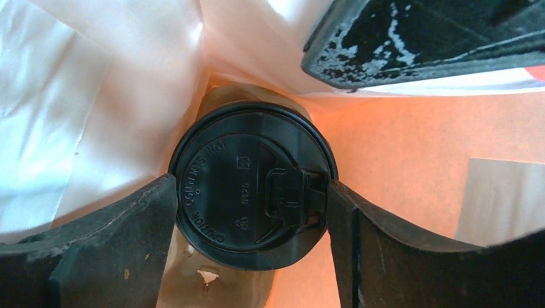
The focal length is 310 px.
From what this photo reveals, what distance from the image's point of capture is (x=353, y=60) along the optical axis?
0.206 ft

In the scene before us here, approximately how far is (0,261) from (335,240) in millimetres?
108

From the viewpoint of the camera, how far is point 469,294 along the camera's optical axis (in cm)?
5.0

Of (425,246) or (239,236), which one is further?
(239,236)

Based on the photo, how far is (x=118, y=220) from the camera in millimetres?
90

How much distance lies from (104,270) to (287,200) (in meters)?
0.084

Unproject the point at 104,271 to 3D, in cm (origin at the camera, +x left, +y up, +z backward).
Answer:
(4.5, -3.1, -8.1)

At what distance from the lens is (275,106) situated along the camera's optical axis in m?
0.145

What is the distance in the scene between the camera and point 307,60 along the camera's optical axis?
0.069 m

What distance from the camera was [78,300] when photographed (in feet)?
0.231

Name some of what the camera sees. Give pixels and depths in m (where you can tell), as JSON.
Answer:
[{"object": "takeout coffee cup", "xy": [249, 180], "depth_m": 0.147}, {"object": "orange paper bag", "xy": [406, 137]}]

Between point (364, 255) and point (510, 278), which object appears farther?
point (364, 255)

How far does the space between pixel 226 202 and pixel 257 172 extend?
2.0 centimetres

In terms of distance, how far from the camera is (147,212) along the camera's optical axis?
110 millimetres

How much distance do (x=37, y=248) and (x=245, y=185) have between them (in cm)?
9.3

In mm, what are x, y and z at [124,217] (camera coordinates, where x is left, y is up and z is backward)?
(46, -20, -93)

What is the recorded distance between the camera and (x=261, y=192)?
147 mm
